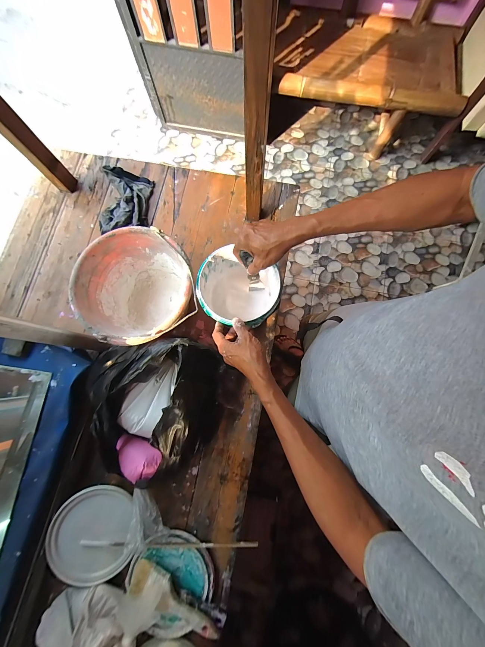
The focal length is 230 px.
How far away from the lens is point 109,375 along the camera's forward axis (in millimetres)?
490

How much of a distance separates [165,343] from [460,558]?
435mm

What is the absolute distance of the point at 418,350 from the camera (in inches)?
9.41

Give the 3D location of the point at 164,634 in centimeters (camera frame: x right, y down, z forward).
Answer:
(-16.0, 63.9, 48.1)

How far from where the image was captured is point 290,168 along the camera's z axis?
5.183 ft

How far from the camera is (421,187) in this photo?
0.307 meters

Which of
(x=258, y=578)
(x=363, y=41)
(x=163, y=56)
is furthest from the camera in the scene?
(x=363, y=41)

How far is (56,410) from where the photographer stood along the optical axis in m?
0.522

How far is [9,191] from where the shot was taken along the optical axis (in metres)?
1.723

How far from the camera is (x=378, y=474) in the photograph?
0.262 metres

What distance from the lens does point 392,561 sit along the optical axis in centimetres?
21.0

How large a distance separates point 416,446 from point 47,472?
678mm

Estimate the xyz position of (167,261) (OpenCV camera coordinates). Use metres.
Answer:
(-0.182, -0.152, 0.569)

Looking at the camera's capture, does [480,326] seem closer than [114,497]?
Yes

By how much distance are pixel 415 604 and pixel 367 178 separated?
6.422ft

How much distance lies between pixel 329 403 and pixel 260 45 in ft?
1.563

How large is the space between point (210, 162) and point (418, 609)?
199.3cm

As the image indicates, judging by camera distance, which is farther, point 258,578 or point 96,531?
point 258,578

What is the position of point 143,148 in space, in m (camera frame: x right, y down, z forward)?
(-0.729, -1.290, 1.725)

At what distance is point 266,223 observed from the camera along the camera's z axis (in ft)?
1.276

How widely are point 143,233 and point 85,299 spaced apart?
184 millimetres

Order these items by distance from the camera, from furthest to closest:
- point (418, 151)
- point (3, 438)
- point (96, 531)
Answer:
point (418, 151) → point (3, 438) → point (96, 531)

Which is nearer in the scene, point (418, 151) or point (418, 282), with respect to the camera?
point (418, 282)
